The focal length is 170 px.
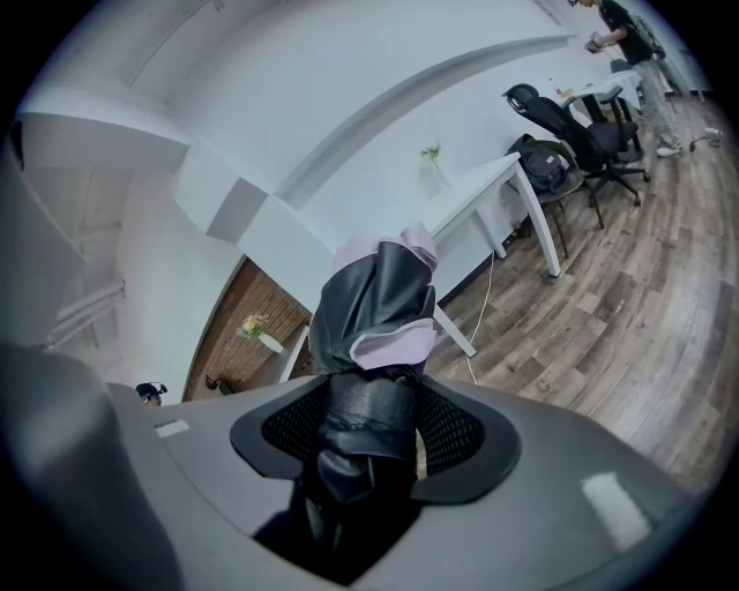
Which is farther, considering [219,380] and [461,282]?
[219,380]

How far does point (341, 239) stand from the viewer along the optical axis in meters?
1.198

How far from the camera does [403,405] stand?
0.090 m

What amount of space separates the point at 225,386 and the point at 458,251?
292.1 cm

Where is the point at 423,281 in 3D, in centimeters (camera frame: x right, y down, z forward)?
(3.4, -0.8, 11.1)

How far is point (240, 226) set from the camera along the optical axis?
91.8 centimetres

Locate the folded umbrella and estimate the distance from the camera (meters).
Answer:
(375,293), 0.105 meters

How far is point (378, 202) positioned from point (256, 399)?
1254 millimetres

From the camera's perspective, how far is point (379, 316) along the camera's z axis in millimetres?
101

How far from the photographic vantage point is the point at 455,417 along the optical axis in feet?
0.222

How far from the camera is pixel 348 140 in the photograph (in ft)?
3.126

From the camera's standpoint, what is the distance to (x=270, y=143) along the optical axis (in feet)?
2.627

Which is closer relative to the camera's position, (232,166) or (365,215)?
(232,166)

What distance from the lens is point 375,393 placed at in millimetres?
90

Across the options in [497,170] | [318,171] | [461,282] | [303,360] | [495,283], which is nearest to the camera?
[497,170]

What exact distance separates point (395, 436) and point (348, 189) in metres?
1.281

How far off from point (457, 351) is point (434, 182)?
116.8cm

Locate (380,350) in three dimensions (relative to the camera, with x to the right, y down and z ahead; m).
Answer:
(0.005, 0.033, 0.097)
